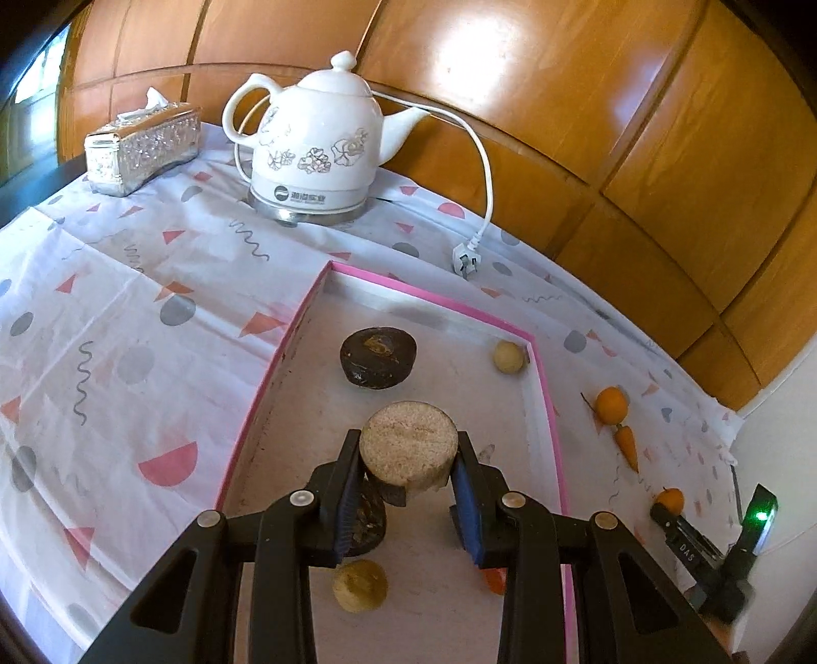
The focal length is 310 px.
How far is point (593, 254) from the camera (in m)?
0.407
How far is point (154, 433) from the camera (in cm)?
13.0
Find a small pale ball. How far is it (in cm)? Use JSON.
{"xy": [509, 357], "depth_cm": 24.5}
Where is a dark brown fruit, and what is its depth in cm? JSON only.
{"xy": [378, 358], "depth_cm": 18.5}
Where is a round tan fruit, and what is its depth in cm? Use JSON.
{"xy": [409, 452], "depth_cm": 9.9}
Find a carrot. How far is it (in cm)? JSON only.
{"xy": [627, 445], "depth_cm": 26.4}
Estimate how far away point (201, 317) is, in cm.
18.8
